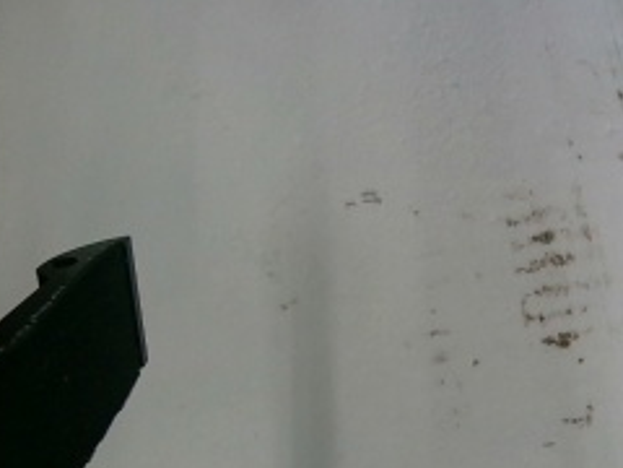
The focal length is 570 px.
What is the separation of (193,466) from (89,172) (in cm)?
12.7

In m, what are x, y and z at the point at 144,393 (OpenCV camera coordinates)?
(-0.065, 0.062, 0.226)

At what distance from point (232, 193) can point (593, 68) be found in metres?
0.186

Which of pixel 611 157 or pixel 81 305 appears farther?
pixel 611 157

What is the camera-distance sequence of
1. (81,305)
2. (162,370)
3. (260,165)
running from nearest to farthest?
(81,305) → (162,370) → (260,165)

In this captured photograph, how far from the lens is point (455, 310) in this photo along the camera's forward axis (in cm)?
23.9

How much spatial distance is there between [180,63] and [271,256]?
0.320 feet

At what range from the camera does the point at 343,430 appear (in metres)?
0.227

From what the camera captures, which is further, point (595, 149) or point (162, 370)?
point (595, 149)

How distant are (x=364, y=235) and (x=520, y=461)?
0.113m

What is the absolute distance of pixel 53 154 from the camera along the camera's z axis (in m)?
0.246

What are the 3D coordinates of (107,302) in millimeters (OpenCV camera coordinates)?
(-31, 10, 89)

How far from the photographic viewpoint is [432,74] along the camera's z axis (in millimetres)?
263

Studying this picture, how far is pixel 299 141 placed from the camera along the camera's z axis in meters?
0.252

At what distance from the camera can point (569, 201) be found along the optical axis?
0.253m

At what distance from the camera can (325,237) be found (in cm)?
24.4

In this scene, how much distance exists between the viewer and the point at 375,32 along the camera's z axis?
0.266 metres

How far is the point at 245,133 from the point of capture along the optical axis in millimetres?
252

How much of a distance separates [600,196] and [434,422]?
12.9 centimetres

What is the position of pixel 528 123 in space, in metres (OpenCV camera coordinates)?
(0.103, -0.052, 0.260)

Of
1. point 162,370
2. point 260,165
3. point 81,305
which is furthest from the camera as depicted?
point 260,165
